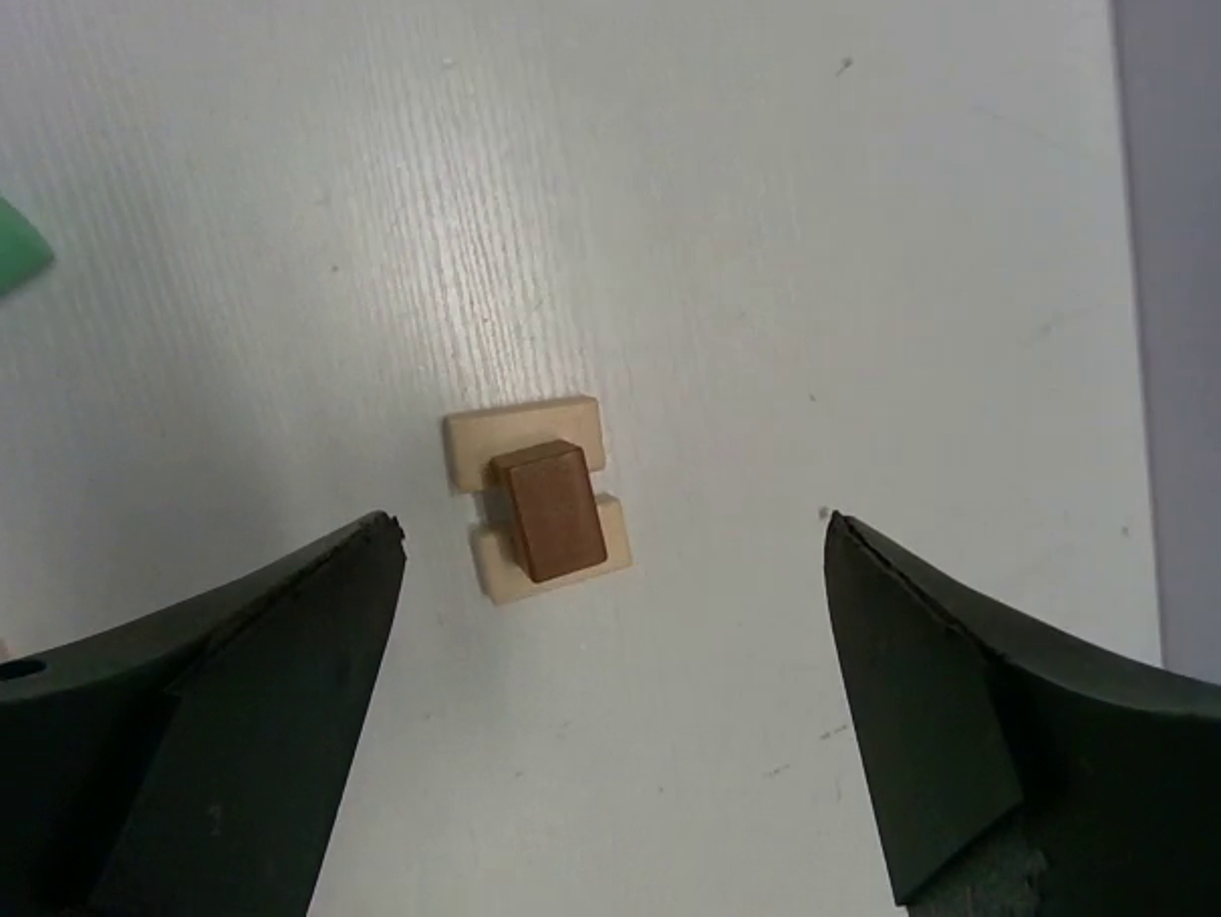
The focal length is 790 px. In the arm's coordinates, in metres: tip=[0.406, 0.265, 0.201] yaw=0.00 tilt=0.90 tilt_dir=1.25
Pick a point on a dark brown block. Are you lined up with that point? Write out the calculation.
Dark brown block: at (557, 535)
Going straight down, the gripper lands at: (465, 467)
Gap right in the picture: about 0.028 m
Gap up in the picture: about -0.023 m
Picture right, in the arm's axes = (cos(yaw), sin(yaw)) = (cos(0.00), sin(0.00)) = (1.000, 0.000)
Picture up, in the arm's axes = (-sin(yaw), cos(yaw)) = (0.000, 1.000)
Move = gap right * picture right + gap up * picture up = 0.028 * (1.000, 0.000) + (-0.023) * (0.000, 1.000) = (0.028, -0.023) m
New position = tip + move = (0.406, 0.265) + (0.028, -0.023) = (0.434, 0.242) m
Length of the move = sqrt(0.028^2 + (-0.023)^2) = 0.036 m
Lined up (within 0.02 m)? 0.036 >= 0.02, so no
